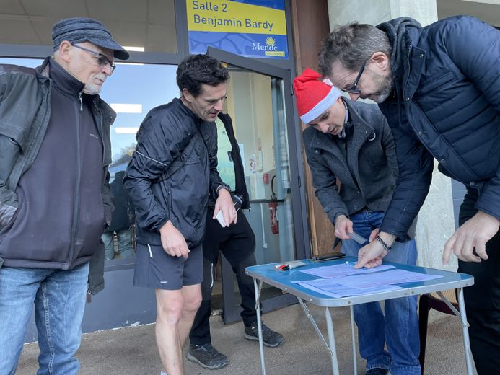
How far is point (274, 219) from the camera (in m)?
4.266
